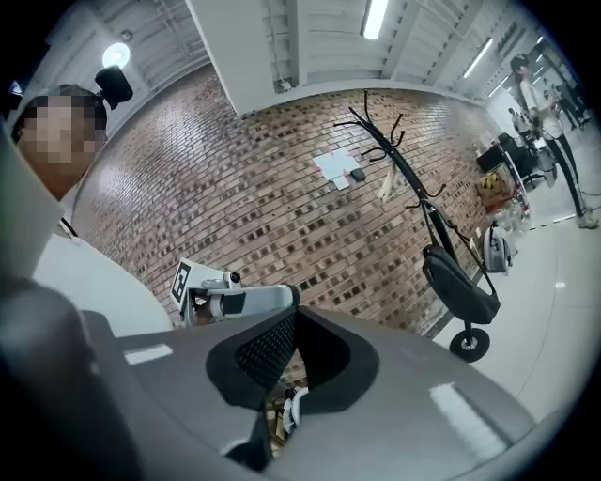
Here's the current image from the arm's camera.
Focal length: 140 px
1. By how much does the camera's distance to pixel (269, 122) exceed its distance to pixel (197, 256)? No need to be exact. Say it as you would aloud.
sixteen centimetres
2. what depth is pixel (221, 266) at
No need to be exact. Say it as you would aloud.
eighty-five centimetres
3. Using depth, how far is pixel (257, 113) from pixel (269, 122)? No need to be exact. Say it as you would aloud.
twenty-two centimetres
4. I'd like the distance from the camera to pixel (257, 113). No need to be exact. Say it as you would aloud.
one hundred five centimetres
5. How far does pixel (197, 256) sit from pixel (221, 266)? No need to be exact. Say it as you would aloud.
twenty-one centimetres
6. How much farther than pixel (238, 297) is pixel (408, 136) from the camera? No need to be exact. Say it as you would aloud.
eighty-eight centimetres
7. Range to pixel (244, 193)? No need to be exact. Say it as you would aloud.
ninety-two centimetres
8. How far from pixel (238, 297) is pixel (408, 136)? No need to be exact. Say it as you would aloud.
one hundred seventy-nine centimetres
